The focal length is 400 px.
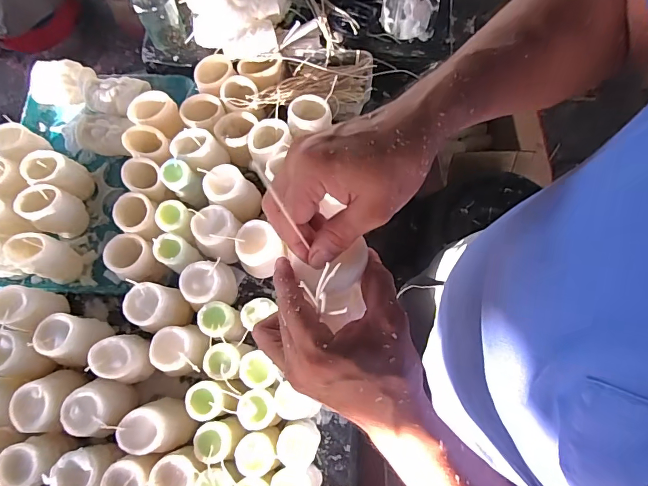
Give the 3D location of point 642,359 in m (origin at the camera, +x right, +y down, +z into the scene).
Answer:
(0.152, 0.056, 0.194)

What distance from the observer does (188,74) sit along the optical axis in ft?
2.595

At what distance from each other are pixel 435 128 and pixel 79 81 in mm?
754

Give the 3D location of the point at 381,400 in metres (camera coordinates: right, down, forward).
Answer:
(0.038, 0.106, 0.267)

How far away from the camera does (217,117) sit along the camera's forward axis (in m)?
0.693

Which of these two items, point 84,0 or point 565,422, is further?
point 84,0

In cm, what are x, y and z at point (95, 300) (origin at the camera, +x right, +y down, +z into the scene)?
(-40.0, 10.0, 69.2)

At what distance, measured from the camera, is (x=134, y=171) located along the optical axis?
0.673 metres

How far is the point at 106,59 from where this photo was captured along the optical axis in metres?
1.678

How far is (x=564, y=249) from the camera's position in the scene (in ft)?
0.835

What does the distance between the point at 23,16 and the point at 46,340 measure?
1.457 meters

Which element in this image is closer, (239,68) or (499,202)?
(239,68)

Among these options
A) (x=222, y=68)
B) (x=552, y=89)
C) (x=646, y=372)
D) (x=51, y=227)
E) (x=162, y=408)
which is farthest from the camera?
(x=222, y=68)

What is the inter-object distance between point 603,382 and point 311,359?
0.526 ft

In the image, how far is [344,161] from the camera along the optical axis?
0.258 meters

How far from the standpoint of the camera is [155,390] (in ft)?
2.128

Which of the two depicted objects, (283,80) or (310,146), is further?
(283,80)

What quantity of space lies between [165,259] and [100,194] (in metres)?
0.256

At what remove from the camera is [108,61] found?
1.680 m

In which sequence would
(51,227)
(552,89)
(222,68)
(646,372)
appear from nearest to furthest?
(646,372) < (552,89) < (51,227) < (222,68)

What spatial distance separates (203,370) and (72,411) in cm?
18.2

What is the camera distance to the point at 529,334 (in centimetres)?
26.7

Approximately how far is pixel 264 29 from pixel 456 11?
126.9cm
